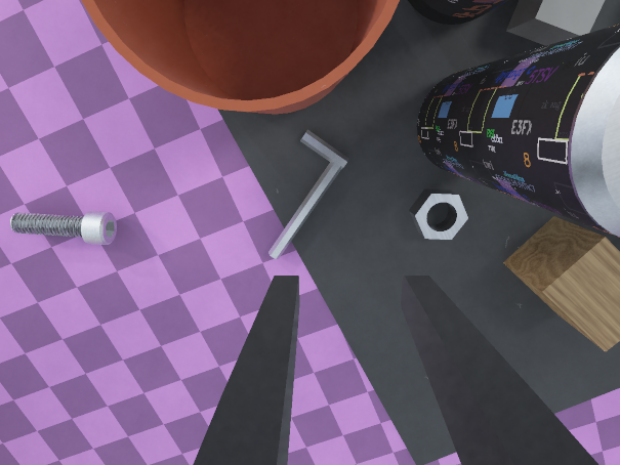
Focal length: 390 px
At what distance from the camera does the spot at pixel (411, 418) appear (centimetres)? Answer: 26.7 centimetres or so.
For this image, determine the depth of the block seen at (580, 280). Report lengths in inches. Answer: Somewhere near 7.6 inches.
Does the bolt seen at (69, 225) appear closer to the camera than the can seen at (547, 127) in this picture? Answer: nope
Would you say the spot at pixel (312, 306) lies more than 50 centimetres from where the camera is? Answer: nope
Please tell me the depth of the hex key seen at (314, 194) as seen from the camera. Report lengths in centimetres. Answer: It's roughly 21.4 centimetres from the lens.
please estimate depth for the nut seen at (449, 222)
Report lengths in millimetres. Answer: The depth is 219 millimetres.
